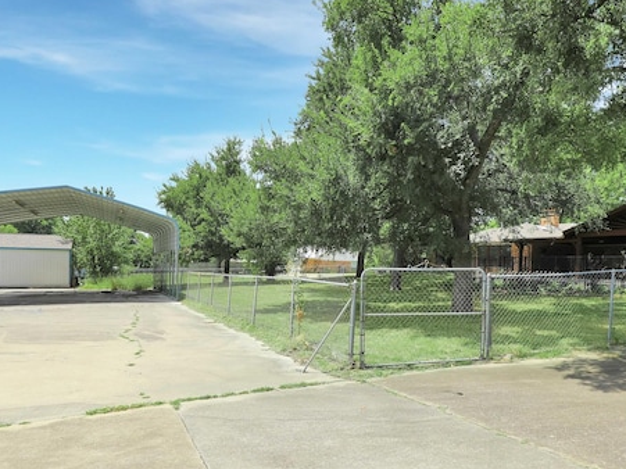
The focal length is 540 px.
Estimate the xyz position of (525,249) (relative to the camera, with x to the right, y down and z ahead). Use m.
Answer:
(14.26, 0.97, 35.50)

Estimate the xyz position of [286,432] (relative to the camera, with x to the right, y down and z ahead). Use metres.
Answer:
(-0.26, 1.98, 5.39)

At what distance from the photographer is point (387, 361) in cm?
870

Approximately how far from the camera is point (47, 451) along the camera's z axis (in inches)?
199

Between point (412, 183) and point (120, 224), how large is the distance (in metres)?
27.9

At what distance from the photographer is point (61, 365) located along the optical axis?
922 centimetres

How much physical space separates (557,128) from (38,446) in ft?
34.2

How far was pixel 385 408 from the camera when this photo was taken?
6136mm

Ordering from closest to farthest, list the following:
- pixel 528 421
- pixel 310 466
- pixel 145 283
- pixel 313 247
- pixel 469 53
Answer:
1. pixel 310 466
2. pixel 528 421
3. pixel 469 53
4. pixel 313 247
5. pixel 145 283

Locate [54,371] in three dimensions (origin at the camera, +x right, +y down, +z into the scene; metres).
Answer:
(-4.03, 2.15, 8.77)

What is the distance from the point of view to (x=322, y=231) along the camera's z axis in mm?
16446

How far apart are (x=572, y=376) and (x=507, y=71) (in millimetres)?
7323

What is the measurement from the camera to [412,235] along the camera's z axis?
2162 cm

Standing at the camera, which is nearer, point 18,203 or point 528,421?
point 528,421

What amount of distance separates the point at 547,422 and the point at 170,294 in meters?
26.3

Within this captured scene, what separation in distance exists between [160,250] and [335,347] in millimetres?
30525

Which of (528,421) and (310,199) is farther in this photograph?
(310,199)

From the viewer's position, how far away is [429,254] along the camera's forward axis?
21.1 metres

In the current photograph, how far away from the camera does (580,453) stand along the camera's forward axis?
4.59 metres

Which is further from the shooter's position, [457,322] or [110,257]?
[110,257]

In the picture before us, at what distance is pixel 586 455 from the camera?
4514mm

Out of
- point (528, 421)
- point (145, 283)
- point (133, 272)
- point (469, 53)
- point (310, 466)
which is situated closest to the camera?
point (310, 466)

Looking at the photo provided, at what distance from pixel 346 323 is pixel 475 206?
820 centimetres
